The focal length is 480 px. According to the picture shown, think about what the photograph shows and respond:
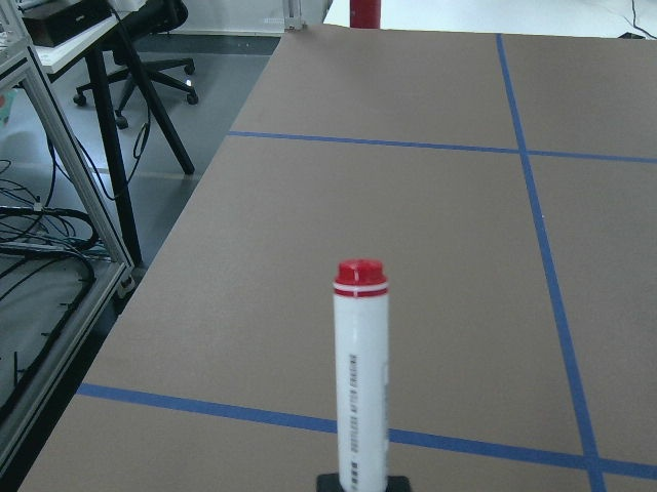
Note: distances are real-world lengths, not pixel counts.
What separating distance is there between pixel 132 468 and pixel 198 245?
0.234 metres

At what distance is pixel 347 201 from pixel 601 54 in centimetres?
56.5

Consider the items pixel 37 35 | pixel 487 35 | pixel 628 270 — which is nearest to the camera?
pixel 628 270

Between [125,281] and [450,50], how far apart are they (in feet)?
3.892

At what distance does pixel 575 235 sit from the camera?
0.506 meters

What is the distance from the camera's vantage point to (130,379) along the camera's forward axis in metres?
0.407

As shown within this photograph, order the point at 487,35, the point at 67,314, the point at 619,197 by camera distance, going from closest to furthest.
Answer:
the point at 619,197
the point at 487,35
the point at 67,314

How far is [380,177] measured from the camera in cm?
58.8

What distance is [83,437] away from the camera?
1.227 ft

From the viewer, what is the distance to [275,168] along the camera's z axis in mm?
610

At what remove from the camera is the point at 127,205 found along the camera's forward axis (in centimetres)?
154.2

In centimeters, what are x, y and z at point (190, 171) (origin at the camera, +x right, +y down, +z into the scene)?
(-56.5, -31.3, 195.0)

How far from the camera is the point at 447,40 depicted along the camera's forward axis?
0.857 m

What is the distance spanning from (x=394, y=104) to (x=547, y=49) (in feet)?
1.063

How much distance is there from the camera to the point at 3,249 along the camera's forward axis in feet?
5.009

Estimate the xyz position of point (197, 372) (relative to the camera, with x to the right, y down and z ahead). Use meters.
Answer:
(-0.112, 0.107, 0.410)

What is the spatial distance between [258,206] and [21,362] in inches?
42.11

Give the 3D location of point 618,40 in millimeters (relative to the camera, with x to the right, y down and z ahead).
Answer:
(509, -365, 831)

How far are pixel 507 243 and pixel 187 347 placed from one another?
0.337m

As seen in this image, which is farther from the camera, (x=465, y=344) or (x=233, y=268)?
(x=233, y=268)

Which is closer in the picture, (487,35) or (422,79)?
(422,79)

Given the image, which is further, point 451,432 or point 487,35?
point 487,35

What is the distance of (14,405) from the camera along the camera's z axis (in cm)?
116.8
